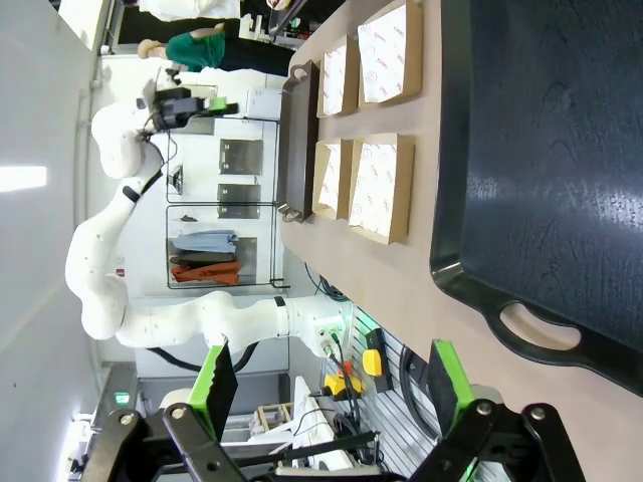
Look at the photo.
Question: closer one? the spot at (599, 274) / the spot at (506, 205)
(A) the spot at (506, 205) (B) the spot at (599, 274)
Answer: (B) the spot at (599, 274)

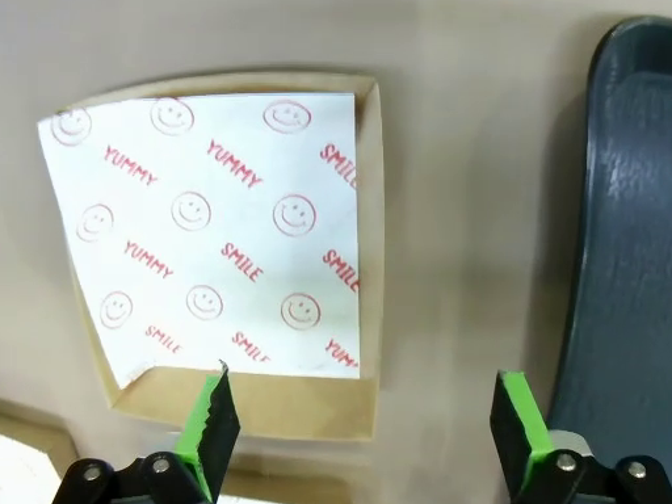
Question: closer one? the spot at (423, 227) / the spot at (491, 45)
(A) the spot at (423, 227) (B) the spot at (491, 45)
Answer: (B) the spot at (491, 45)

